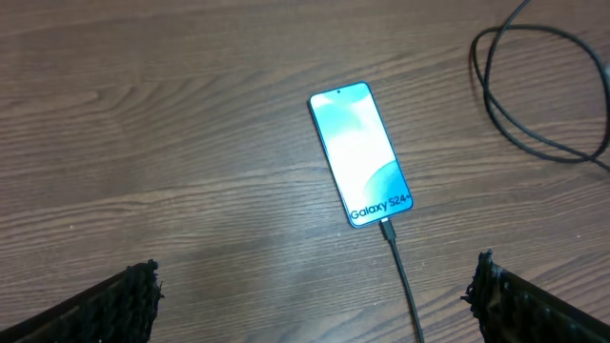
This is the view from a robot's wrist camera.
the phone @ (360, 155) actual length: 0.155 m
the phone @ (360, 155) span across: 0.074 m
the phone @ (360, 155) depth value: 0.346 m
